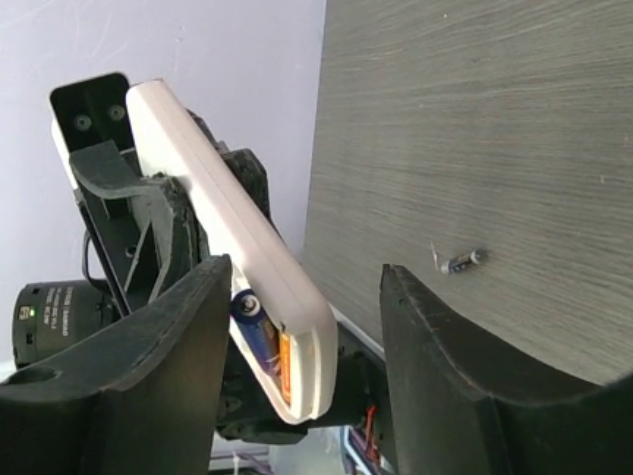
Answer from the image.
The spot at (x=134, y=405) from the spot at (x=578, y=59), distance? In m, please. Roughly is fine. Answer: 0.31 meters.
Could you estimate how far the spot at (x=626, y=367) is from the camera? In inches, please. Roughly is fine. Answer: 11 inches.
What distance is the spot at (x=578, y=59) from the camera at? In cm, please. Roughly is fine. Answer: 31 centimeters.
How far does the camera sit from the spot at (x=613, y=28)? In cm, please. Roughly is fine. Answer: 29 centimeters.
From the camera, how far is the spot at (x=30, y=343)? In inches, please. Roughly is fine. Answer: 12 inches.
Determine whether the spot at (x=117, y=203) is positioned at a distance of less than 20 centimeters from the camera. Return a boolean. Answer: False
